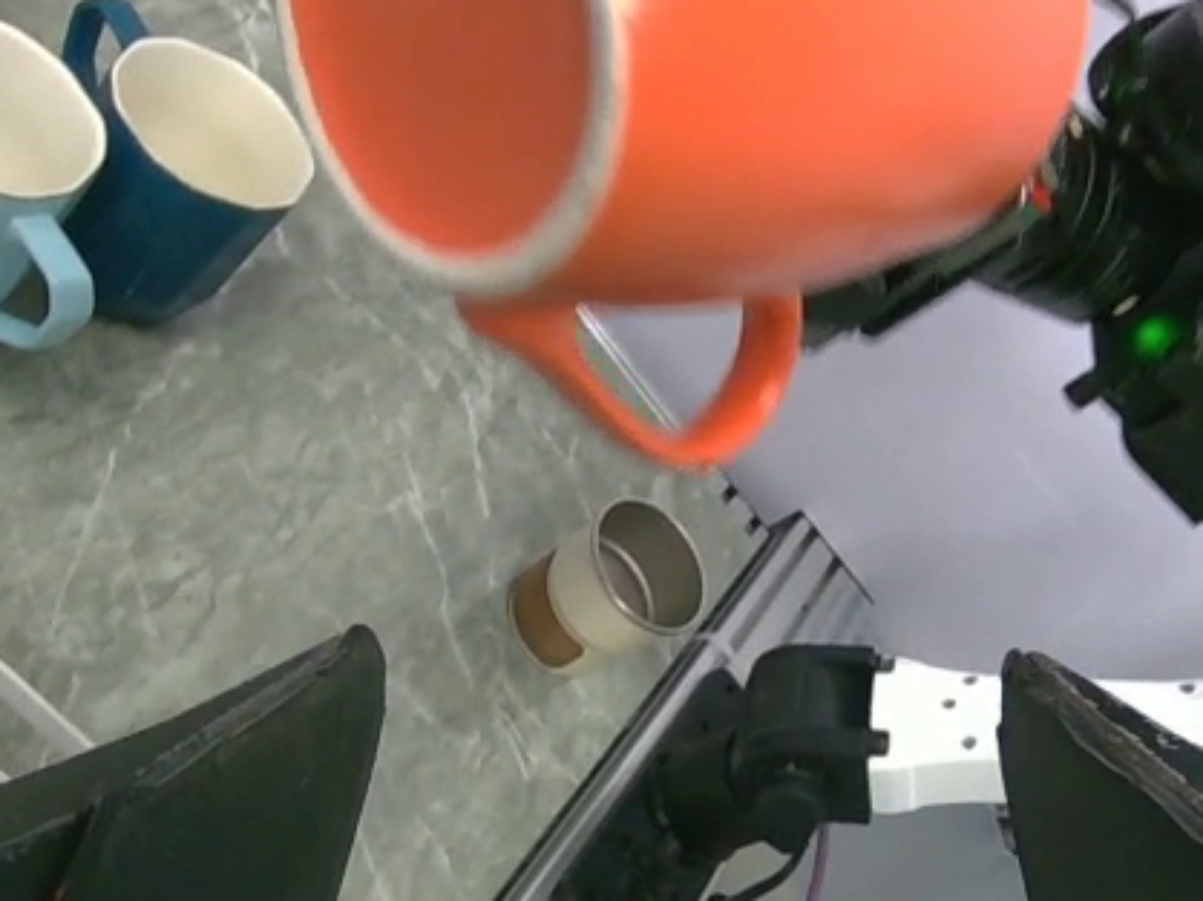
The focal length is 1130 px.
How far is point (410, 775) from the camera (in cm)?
52.8
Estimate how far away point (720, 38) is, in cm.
12.4
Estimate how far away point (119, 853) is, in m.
0.09
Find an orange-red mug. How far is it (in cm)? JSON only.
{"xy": [605, 67], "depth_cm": 11.8}
